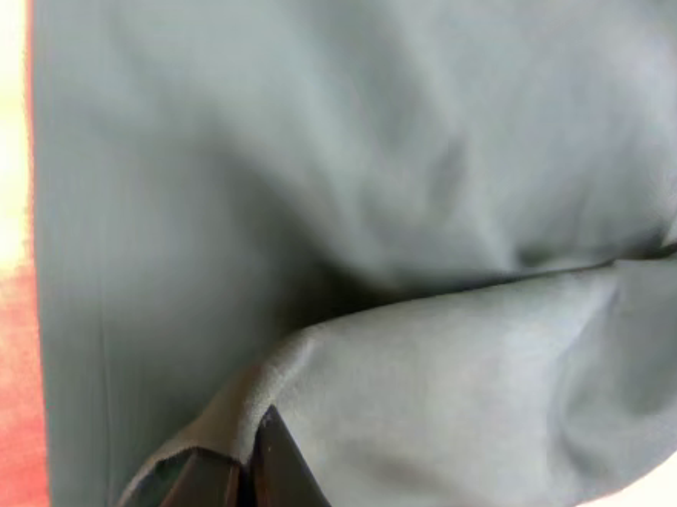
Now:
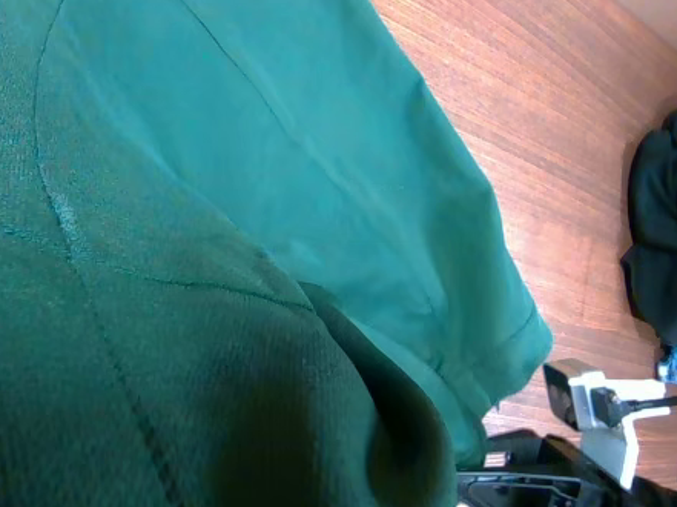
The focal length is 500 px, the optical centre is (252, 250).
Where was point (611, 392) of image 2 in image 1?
out of view
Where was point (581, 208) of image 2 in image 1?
out of view
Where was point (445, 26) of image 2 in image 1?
out of view
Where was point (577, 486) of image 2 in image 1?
out of view
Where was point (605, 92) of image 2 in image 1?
out of view
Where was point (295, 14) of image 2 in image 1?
out of view
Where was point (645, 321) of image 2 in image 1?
out of view
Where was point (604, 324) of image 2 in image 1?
out of view
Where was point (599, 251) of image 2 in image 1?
out of view
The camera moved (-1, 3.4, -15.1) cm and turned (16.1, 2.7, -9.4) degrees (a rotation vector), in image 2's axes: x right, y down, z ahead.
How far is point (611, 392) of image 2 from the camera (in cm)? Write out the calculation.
Same point in image 1: out of view, so can't triangulate
Estimated depth ≈ 32.7 cm
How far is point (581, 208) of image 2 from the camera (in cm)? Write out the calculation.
Same point in image 1: out of view, so can't triangulate
Estimated depth ≈ 53.7 cm
